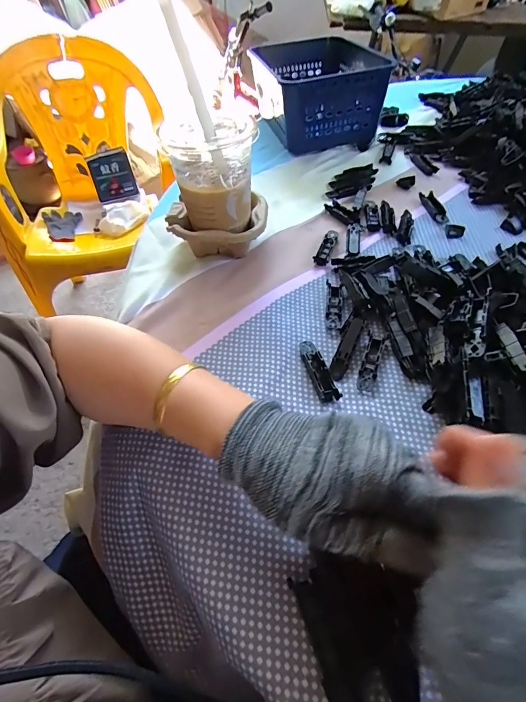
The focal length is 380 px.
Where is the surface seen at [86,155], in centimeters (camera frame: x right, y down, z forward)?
(-64.5, -71.4, 139.6)

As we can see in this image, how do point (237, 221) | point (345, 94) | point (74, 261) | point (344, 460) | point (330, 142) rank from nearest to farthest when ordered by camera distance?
1. point (344, 460)
2. point (237, 221)
3. point (345, 94)
4. point (330, 142)
5. point (74, 261)

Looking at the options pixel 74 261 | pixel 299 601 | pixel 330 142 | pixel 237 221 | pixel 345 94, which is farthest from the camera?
pixel 74 261

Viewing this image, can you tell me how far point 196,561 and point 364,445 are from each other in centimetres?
14.1

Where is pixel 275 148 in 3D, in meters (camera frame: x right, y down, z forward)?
(0.021, -0.333, 0.630)

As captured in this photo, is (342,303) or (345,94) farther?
(345,94)

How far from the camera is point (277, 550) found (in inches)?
9.66

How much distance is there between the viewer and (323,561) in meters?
0.239

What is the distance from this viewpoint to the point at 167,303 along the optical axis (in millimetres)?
386

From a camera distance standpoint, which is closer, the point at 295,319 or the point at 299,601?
the point at 299,601

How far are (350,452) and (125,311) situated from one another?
0.284m

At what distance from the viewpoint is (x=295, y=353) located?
0.347 meters

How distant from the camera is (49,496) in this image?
108.5 cm

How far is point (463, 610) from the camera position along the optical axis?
5.10 inches

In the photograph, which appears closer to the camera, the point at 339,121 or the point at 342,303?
the point at 342,303

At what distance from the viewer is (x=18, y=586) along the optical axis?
213mm

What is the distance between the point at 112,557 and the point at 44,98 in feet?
5.271

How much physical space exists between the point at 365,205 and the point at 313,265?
0.449 feet

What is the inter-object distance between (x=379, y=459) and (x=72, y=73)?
1.639m

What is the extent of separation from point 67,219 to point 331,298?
51.22 inches

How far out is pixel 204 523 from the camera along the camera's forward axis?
257 millimetres

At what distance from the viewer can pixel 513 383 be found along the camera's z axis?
28.1cm

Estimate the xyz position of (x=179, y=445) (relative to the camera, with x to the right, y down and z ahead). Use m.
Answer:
(-0.063, 0.071, 0.290)
